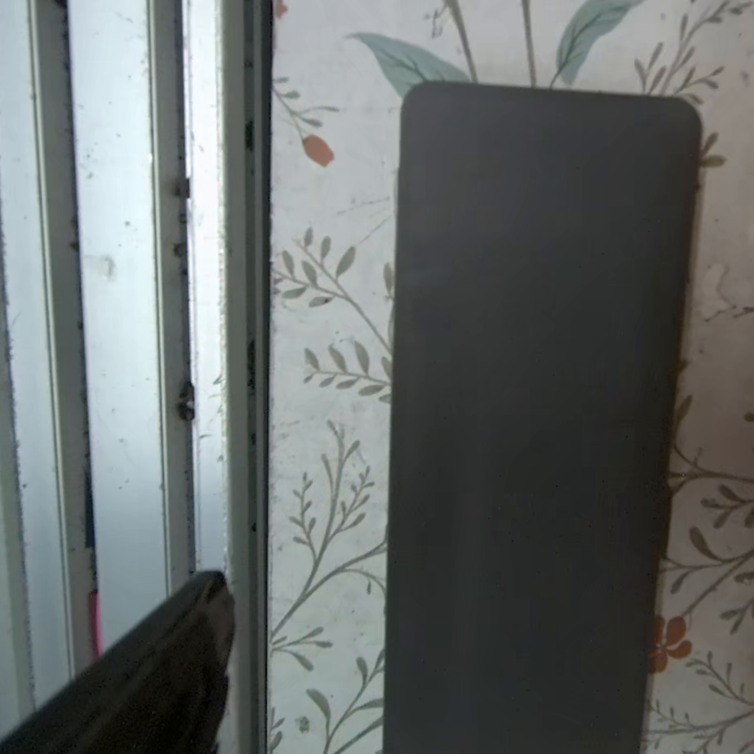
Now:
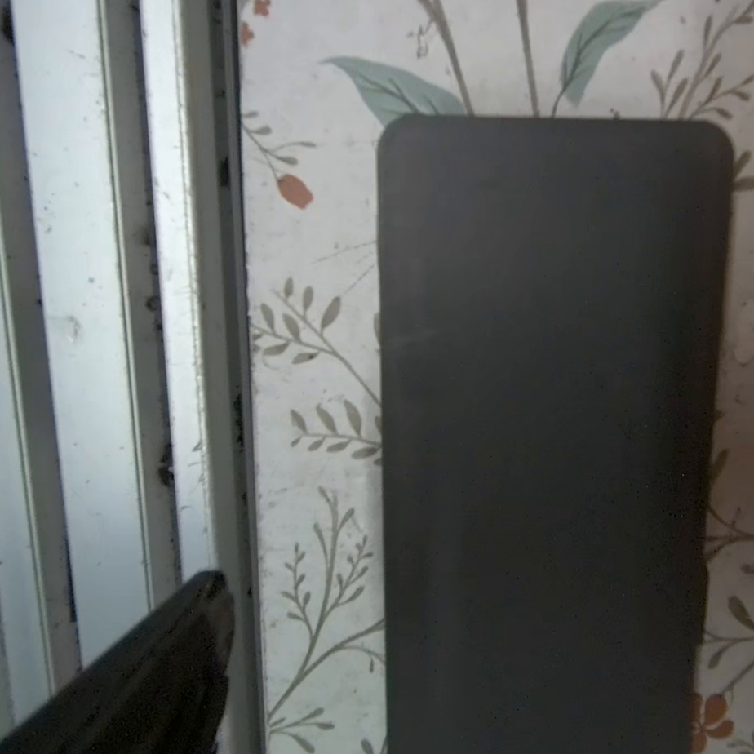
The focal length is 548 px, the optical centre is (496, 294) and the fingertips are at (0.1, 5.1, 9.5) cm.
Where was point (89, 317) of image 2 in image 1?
[123, 257]
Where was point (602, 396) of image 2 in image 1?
[585, 335]
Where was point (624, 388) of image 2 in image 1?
[604, 328]
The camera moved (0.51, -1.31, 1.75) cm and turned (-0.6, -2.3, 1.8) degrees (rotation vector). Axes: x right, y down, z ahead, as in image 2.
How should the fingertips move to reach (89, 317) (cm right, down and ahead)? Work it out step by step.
Match in image 1: (123, 257)
Lens distortion: small
Corrected for the turn = (123, 257) rotated by (0.6, 2.3, -1.8) degrees = (153, 263)
Shift in x = 153 − 89 = 64 px
Pixels from centre = 153 − 496 = -343 px
Depth = (focal length × move right − pixels from centre × move ahead) ÷ shift = (548 × 0.51 − (-343) × 1.75) ÷ 64 = (279.48 − (-600.25)) ÷ 64 = 879.73 ÷ 64 = 13.7 cm
Right of the camera = (x − centre x) × depth ÷ focal length = (89 − 496) × 13.7 ÷ 548 = -10.2 cm
Down from the camera = (y − centre y) × depth ÷ focal length = (317 − 294) × 13.7 ÷ 548 = 0.6 cm
Offset = (right, down, depth) − fingertips = (-10.2, 0.6, 13.7) − (0.1, 5.1, 9.5) = (-10.3, -4.5, 4.2) cm
Between the fingers? no
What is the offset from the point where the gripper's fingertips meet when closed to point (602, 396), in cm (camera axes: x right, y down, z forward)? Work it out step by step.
Match in image 1: (585, 335)
Lens distortion: small
Corrected for the turn = (585, 335) rotated by (0.6, 2.3, -1.8) degrees = (609, 326)
Shift in y = 326 − 396 = -70 px
Pixels from centre = 326 − 294 = 32 px
Depth = (focal length × move down − pixels from centre × move ahead) ÷ shift = (548 × (-1.31) − 32 × 1.75) ÷ (-70) = (-717.88 − 56) ÷ (-70) = -773.88 ÷ (-70) = 11.1 cm
Right of the camera ≈ 2.1 cm
Down from the camera ≈ 1.9 cm
Offset = (right, down, depth) − fingertips = (2.1, 1.9, 11.1) − (0.1, 5.1, 9.5) = (2.0, -3.2, 1.6) cm
Between the fingers? no
